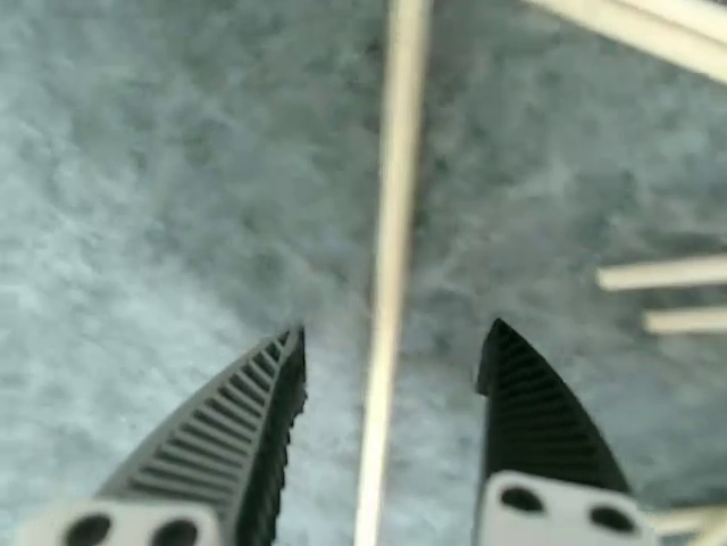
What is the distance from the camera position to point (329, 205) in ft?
0.36

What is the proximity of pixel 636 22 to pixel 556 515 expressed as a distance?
0.291 feet

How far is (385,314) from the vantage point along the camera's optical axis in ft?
0.40

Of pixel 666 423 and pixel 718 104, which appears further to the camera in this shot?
pixel 666 423

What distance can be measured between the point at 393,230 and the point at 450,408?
2.07 inches

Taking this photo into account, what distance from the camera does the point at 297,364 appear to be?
11.9cm

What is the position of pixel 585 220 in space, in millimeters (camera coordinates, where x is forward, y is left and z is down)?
(112, -49, -12)

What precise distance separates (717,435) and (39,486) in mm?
194

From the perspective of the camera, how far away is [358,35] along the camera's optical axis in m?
0.10

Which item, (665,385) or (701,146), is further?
(665,385)

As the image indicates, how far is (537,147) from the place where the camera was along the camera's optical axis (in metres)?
0.10

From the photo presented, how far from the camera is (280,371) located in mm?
108

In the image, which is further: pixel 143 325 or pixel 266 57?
pixel 143 325

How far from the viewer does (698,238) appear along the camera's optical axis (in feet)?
0.38

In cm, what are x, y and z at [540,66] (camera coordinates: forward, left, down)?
(9.8, -3.4, -4.0)

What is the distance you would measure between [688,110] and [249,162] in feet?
0.29

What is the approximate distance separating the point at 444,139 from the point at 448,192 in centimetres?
1.1

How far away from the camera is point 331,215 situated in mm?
112

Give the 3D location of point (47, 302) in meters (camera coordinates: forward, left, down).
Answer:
(0.125, 0.077, 0.006)

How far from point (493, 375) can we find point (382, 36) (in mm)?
70

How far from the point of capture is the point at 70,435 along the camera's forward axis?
0.14m
